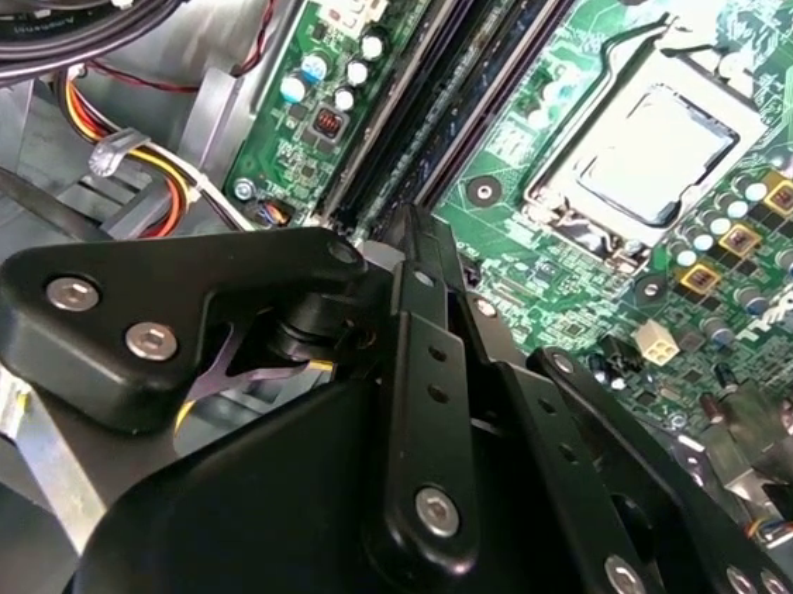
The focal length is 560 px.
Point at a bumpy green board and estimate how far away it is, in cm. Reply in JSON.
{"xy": [557, 296], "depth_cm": 21.4}
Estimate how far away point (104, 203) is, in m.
0.216
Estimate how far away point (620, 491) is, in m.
0.101
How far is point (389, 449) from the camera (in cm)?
7.1
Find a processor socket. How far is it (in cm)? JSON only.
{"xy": [661, 130], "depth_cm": 17.3}
